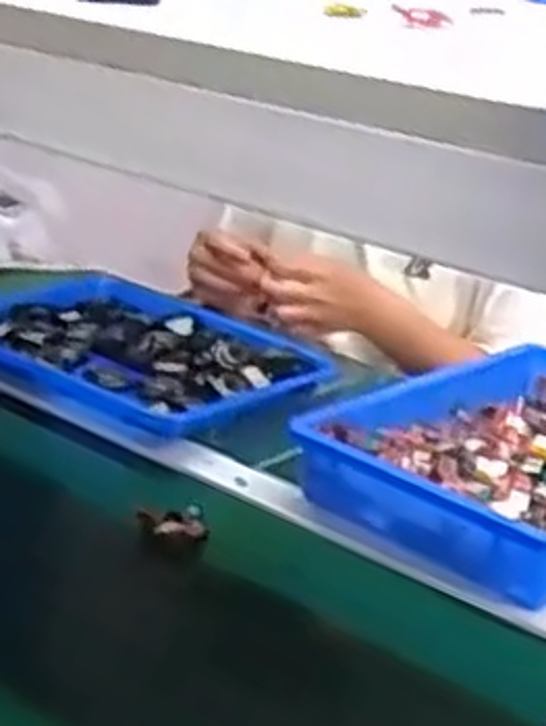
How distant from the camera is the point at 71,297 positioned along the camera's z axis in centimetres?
133.2

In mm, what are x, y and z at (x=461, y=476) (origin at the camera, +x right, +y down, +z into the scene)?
(144, 86, 1027)

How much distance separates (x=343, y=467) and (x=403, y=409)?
0.150m

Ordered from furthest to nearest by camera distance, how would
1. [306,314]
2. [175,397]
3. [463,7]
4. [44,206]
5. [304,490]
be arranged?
[44,206]
[306,314]
[175,397]
[304,490]
[463,7]

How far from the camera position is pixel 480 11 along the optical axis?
1.889 ft

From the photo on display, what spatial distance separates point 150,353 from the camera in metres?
1.195

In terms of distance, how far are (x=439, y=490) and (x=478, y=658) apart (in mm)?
388

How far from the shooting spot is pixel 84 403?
1102 mm

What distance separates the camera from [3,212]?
1.439 meters

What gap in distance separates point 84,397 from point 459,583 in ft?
1.156

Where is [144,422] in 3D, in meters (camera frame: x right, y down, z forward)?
(-0.105, 0.048, 1.083)

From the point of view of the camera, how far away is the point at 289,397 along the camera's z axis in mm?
1152

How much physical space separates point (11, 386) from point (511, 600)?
0.469 m

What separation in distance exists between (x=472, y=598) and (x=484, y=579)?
0.027 metres

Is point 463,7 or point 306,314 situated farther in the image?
point 306,314

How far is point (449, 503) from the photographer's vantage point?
953 mm

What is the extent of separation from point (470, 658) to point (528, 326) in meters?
0.325

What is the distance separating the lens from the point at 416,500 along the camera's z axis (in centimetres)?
96.3

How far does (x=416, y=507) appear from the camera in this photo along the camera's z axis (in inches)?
37.88

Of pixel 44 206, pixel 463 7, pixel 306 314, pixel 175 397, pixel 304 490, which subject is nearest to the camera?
pixel 463 7

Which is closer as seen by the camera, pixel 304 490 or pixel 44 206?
pixel 304 490

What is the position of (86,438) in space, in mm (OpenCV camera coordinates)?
(-160, 64, 1134)
